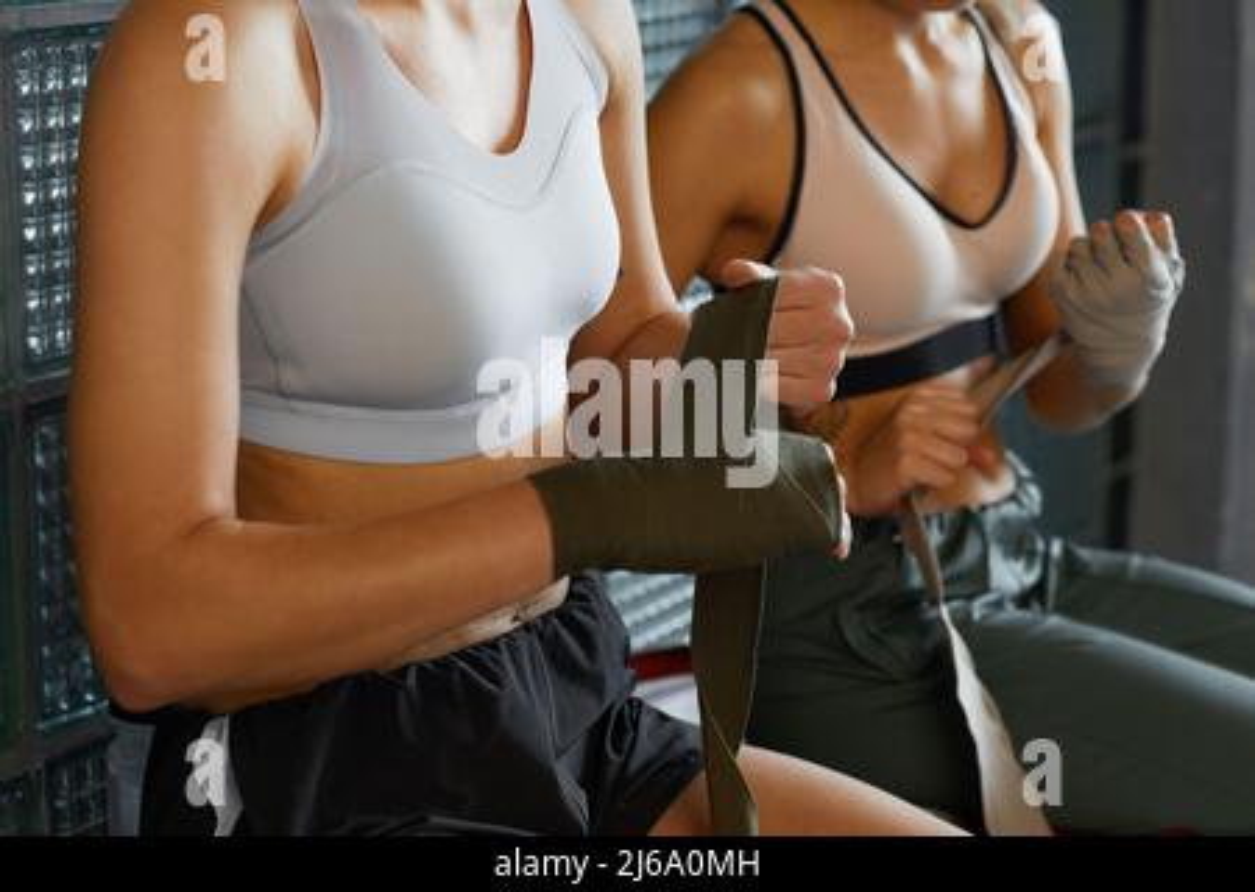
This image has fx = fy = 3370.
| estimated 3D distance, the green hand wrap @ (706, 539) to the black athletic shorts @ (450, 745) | 0.22 m |
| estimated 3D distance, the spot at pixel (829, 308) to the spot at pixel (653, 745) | 0.31 m |
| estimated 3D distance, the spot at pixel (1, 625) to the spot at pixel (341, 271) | 0.48 m |
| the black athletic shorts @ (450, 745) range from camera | 2.03 m |
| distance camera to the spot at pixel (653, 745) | 2.15 m |
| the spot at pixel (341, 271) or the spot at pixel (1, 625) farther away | the spot at pixel (1, 625) |
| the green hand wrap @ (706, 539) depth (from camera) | 1.94 m |
